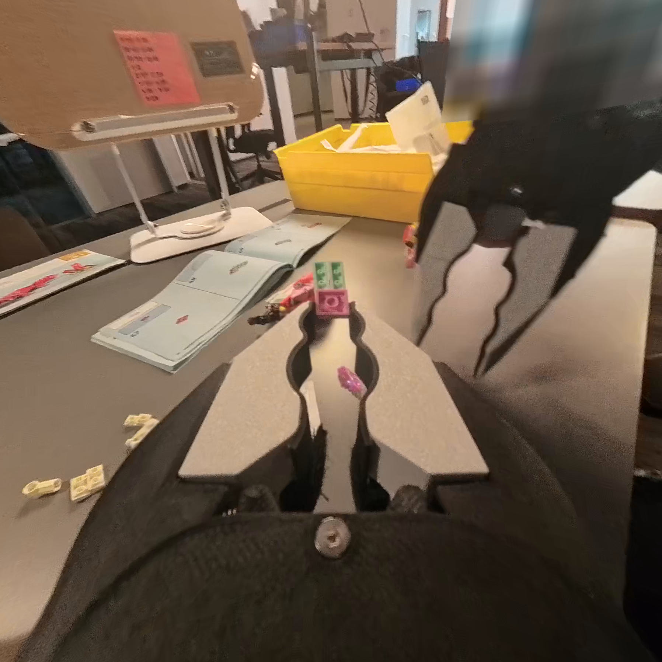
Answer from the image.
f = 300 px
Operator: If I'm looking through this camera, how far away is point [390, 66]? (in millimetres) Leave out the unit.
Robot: 3049
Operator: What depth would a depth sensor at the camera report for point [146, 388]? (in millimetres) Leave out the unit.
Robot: 248
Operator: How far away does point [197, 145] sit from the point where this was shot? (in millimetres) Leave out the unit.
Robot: 2690
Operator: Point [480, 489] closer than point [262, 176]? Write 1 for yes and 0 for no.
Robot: 1
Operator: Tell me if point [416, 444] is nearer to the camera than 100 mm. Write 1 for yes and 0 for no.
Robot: 1
